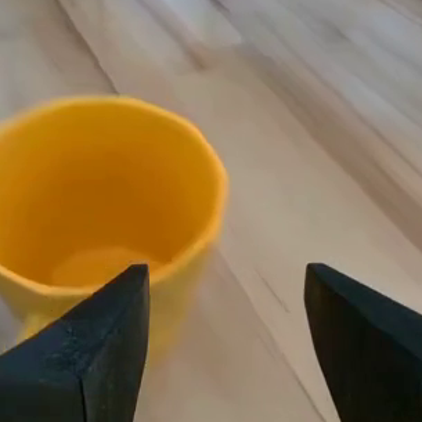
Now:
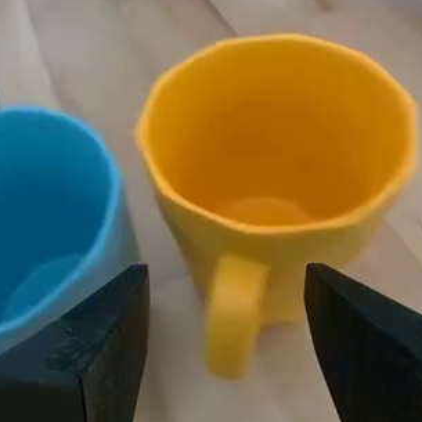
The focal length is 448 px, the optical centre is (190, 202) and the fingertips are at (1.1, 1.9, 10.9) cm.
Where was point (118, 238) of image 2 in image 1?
out of view
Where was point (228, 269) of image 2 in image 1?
[32, 329]
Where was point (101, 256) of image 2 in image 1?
out of view
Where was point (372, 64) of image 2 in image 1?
[197, 131]
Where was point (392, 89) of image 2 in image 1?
[206, 151]
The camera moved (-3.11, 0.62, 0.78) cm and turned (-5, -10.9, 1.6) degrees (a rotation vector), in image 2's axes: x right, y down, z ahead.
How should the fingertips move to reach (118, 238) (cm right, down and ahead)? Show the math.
In image 1: out of view, so can't triangulate
Estimated depth ≈ 13.4 cm
Right of the camera = (x - centre x) * depth / focal length = (118 - 190) * 13.4 / 448 = -2.2 cm
Down from the camera = (y - centre y) * depth / focal length = (238 - 202) * 13.4 / 448 = 1.1 cm
From the fingertips = (right, down, depth) - fingertips = (-2.2, 1.1, 13.4) - (1.1, 1.9, 10.9) = (-3.3, -0.8, 2.5) cm
Between the fingers? no
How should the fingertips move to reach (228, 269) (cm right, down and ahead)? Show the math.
In image 1: (32, 329)
Lens distortion: small
Without the rotation = (32, 329) rotated by (5, 10.9, -1.6) degrees = (128, 286)
Disparity in x = 128 - 228 = -100 px
Pixels from centre = 128 - 190 = -62 px
Depth = (focal length * move right - pixels from centre * move ahead) / disparity = (448 * (-3.11) - (-62) * 0.78) / (-100) = (-1393.28 - (-48.36)) / (-100) = -1344.92 / (-100) = 13.4 cm
Right of the camera = (x - centre x) * depth / focal length = (228 - 190) * 13.4 / 448 = 1.1 cm
Down from the camera = (y - centre y) * depth / focal length = (269 - 202) * 13.4 / 448 = 2.0 cm
From the fingertips = (right, down, depth) - fingertips = (1.1, 2.0, 13.4) - (1.1, 1.9, 10.9) = (0.0, 0.1, 2.5) cm
Between the fingers? no
